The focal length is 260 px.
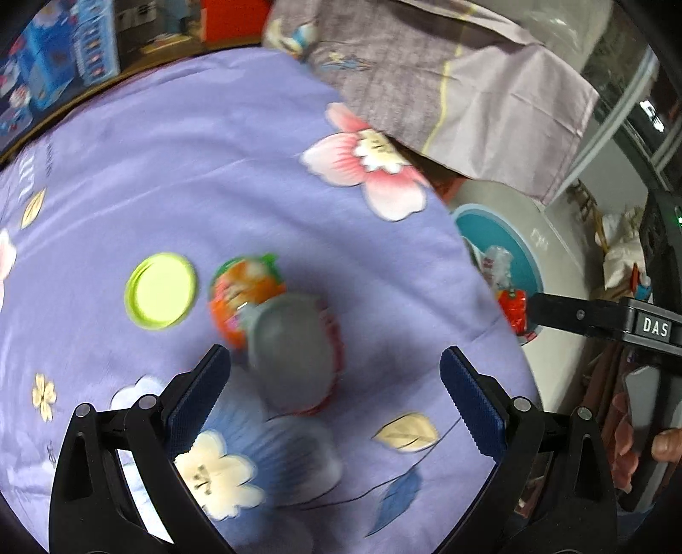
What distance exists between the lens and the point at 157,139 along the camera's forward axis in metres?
0.217

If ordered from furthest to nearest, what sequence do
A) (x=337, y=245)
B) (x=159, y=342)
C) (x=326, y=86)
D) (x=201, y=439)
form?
1. (x=326, y=86)
2. (x=337, y=245)
3. (x=159, y=342)
4. (x=201, y=439)

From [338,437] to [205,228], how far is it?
180 mm

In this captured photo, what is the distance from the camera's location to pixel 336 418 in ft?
0.482

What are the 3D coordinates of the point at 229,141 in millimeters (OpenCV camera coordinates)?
(-109, -143, 235)

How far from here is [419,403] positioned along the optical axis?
161 millimetres

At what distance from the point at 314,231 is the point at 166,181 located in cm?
15.3

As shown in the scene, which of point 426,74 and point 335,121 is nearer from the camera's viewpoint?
point 335,121

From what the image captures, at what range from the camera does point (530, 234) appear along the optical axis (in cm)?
111.4

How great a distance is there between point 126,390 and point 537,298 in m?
0.265

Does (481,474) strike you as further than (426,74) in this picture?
No

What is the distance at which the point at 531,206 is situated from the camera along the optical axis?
49.95 inches

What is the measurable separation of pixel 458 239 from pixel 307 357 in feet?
0.585

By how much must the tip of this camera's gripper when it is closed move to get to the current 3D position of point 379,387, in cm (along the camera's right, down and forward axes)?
(3.1, 3.8, 3.1)

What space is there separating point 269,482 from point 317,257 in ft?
0.529

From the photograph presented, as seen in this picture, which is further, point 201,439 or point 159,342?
point 159,342

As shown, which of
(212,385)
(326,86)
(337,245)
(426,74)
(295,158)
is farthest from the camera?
(426,74)

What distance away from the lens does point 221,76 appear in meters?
0.268

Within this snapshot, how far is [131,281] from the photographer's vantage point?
151 millimetres

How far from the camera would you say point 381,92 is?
0.429 meters

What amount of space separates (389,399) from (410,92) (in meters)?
0.571

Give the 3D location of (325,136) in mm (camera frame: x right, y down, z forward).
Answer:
(-9, -145, 244)

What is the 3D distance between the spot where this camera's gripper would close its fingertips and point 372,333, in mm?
54

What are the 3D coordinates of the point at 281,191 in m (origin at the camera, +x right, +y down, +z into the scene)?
(-0.045, -0.074, 0.217)

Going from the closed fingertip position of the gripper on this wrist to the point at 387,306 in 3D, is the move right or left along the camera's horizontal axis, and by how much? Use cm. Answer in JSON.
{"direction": "right", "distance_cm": 4.0}

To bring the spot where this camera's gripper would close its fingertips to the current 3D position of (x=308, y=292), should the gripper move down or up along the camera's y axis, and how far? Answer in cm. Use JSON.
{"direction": "up", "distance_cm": 2.4}

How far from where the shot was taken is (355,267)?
0.197 m
